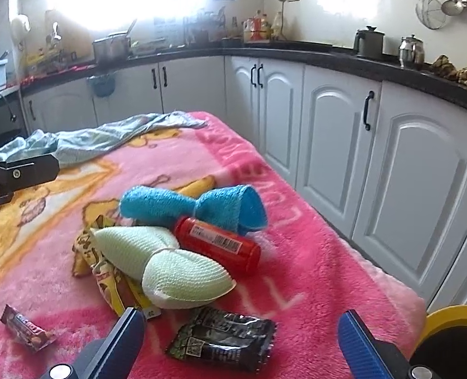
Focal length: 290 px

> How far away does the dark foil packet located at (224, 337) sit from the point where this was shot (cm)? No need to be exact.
19 centimetres
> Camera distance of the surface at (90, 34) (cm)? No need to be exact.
174 centimetres
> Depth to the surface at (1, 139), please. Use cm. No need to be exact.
122 centimetres
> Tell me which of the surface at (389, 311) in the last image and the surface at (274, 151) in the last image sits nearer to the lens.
The surface at (389, 311) in the last image
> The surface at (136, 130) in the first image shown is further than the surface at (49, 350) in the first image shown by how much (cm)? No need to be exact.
49 centimetres
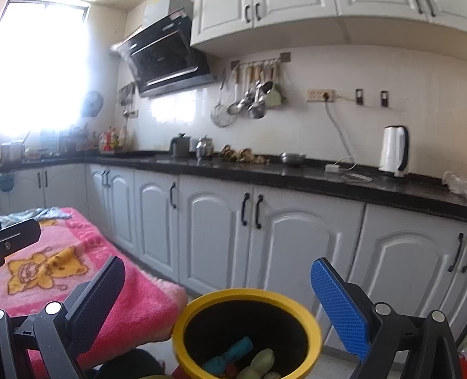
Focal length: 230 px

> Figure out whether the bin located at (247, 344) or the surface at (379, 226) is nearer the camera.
The bin located at (247, 344)
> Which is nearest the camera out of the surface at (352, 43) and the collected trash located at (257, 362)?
The collected trash located at (257, 362)
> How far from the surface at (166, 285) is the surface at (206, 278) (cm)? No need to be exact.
68 centimetres
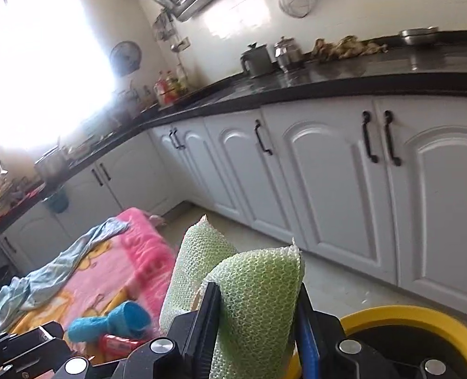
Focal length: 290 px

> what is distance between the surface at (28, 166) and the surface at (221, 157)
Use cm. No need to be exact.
169 centimetres
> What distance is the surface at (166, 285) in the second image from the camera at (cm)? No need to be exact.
41 centimetres
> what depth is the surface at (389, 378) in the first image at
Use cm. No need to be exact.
7 centimetres
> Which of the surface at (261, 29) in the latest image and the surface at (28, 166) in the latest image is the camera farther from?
The surface at (28, 166) in the latest image
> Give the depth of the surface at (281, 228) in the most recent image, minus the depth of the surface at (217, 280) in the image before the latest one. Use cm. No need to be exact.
19 centimetres
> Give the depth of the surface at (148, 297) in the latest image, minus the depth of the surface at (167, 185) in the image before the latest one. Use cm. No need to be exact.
-64 centimetres
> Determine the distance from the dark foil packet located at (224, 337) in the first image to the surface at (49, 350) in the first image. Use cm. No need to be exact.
16 centimetres
